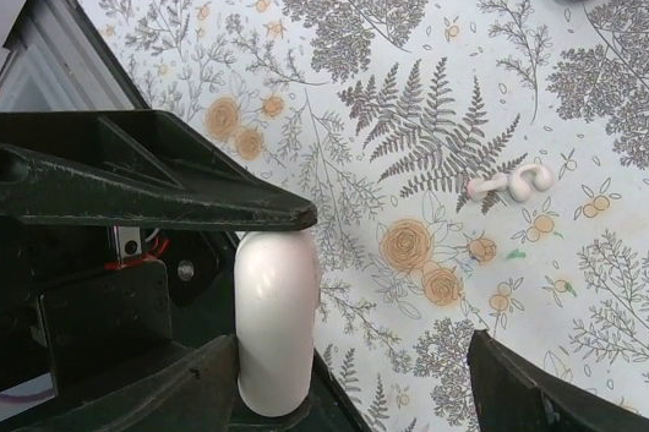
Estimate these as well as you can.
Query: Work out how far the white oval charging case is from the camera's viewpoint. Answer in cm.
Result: 14 cm
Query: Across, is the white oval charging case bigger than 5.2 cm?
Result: no
